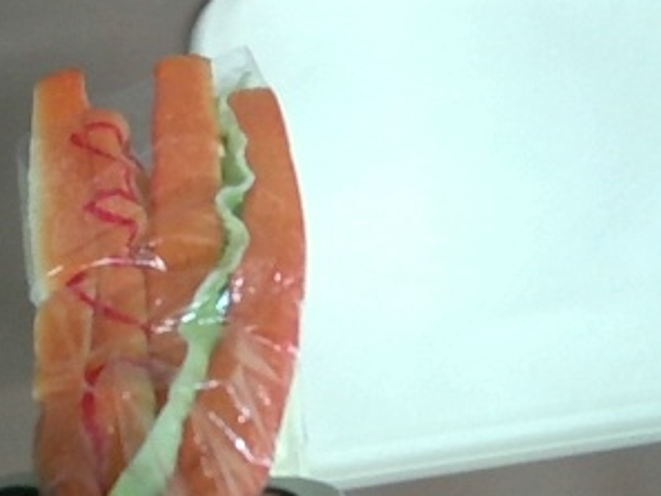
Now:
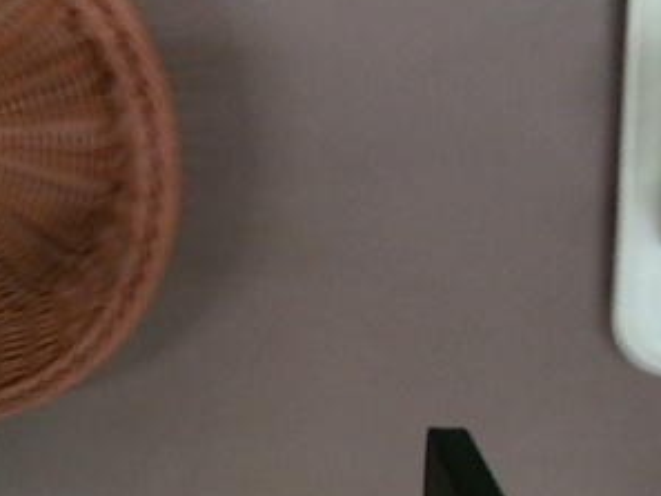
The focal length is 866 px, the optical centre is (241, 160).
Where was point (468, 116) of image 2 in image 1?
hidden
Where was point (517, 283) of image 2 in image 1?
hidden
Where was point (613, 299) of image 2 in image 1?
hidden
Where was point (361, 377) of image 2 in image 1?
out of view
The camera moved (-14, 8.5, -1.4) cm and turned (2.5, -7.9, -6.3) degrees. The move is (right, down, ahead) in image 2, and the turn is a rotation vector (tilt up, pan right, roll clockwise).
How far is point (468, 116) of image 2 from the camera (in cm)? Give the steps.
Match in image 1: hidden, so can't triangulate
Depth ≈ 42.9 cm
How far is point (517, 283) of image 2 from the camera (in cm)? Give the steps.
Match in image 1: hidden, so can't triangulate
Depth ≈ 45.2 cm
